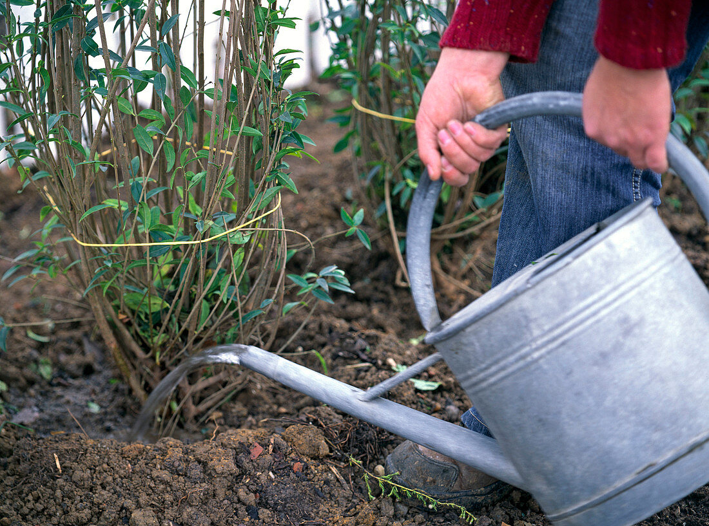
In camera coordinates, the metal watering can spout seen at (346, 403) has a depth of 77.2 cm.
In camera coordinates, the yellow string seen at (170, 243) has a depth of 83.1 cm.
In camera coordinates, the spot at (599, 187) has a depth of 74.3 cm.
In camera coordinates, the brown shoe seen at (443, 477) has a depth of 83.5 cm.
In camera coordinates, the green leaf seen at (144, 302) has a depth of 93.3 cm.
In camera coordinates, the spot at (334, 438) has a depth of 90.8 cm.
